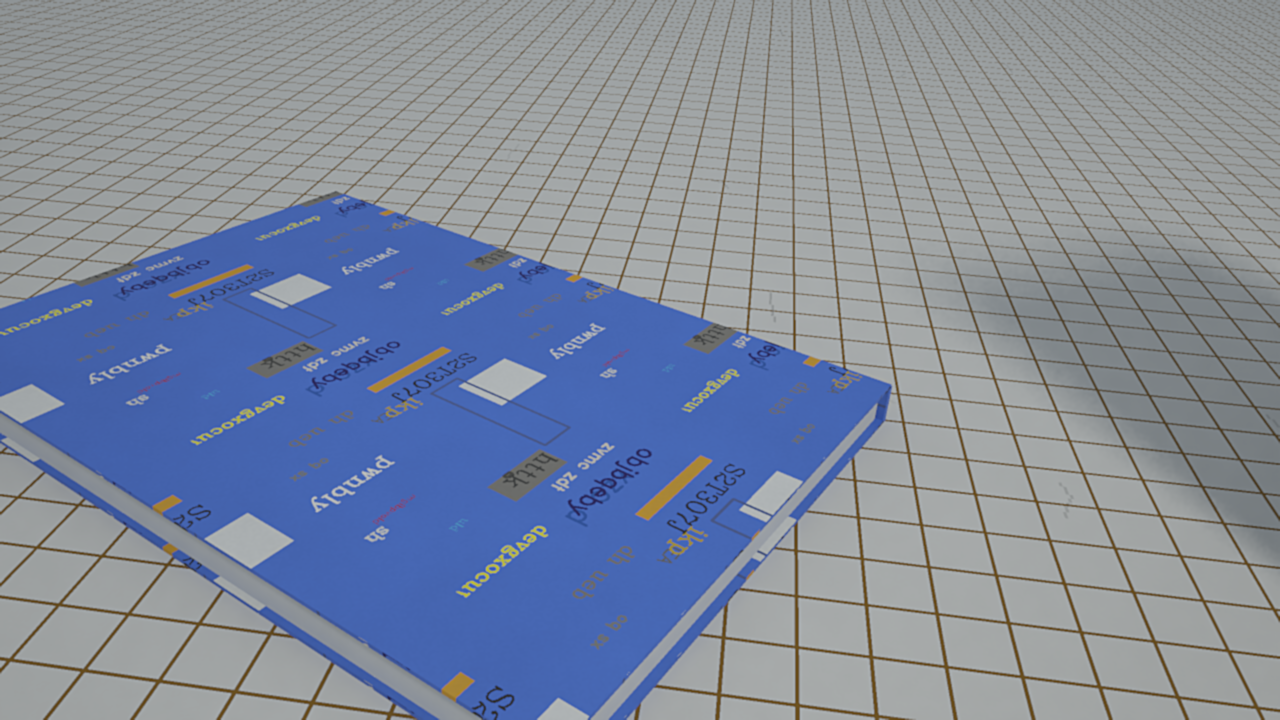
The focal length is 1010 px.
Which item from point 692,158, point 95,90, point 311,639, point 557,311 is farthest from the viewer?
point 95,90

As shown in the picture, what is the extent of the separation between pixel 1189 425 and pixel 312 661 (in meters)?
0.215

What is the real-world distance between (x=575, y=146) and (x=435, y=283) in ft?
0.522

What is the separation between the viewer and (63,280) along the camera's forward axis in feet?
0.961

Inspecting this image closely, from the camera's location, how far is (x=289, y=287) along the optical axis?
272 mm

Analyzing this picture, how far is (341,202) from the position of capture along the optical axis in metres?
0.325

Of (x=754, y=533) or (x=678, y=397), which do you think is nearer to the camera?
(x=754, y=533)

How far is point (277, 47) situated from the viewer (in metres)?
0.535

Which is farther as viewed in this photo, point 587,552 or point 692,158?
point 692,158

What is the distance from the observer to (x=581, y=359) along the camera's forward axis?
24.7cm

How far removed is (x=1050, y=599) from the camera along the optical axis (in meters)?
0.198

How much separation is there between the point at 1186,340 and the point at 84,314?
303 millimetres

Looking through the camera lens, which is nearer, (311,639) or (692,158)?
(311,639)

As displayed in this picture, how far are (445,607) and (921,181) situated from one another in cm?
29.6

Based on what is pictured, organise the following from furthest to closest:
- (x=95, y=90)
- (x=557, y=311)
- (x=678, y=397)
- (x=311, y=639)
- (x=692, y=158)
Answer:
(x=95, y=90)
(x=692, y=158)
(x=557, y=311)
(x=678, y=397)
(x=311, y=639)

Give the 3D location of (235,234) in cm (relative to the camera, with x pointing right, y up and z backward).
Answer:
(-12.0, 3.7, -30.0)

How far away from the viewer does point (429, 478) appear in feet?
0.665

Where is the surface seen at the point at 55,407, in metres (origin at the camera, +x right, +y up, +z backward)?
(-0.126, -0.010, -0.218)

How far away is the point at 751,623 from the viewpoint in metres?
0.188

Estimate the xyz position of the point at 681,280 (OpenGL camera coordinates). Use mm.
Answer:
(13, 25, -314)

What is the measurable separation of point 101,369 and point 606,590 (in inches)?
5.33

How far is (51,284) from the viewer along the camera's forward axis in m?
0.290

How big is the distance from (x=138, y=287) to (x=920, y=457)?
20.6 centimetres
